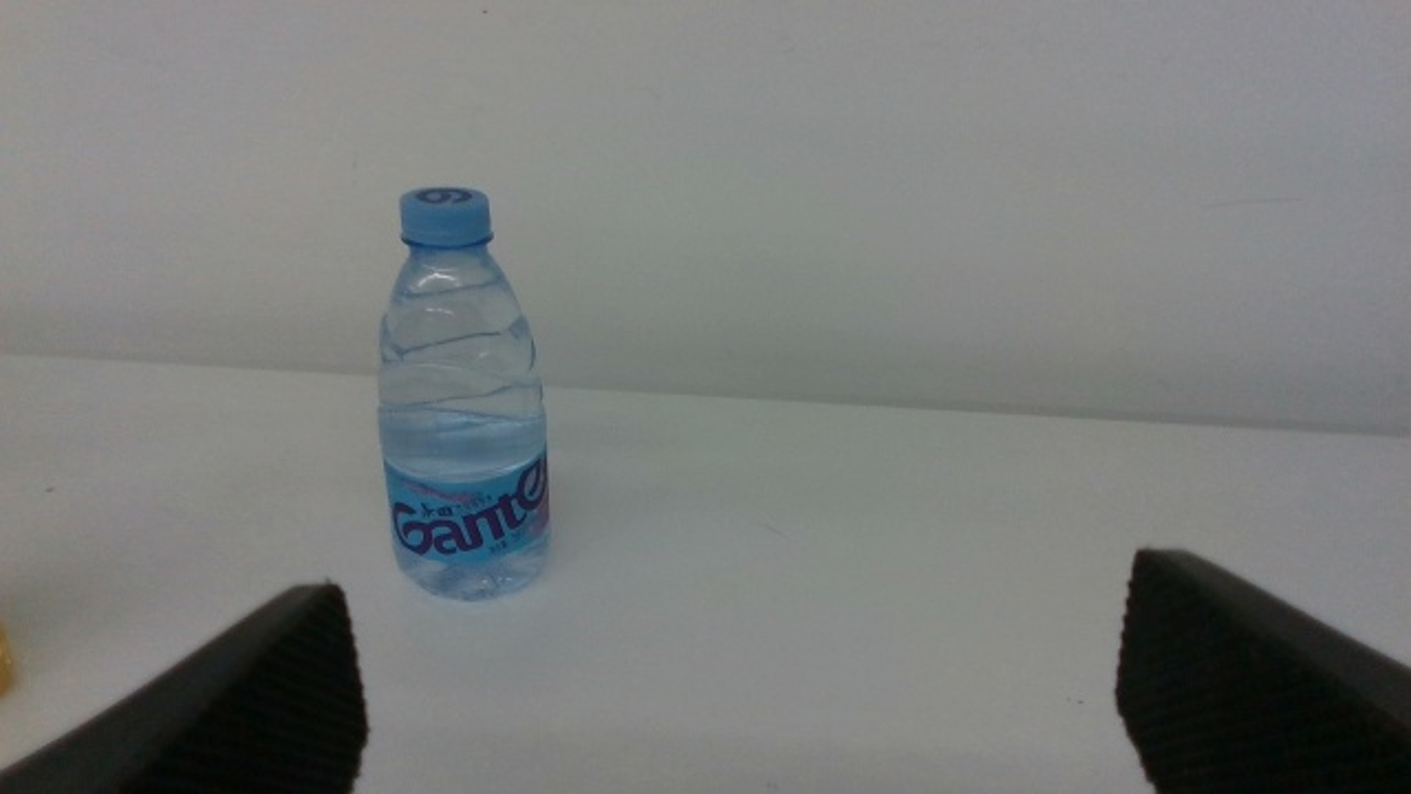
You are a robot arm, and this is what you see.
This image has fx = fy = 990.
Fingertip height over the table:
190 mm
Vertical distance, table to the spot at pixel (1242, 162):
152 mm
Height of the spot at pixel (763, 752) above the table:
0 mm
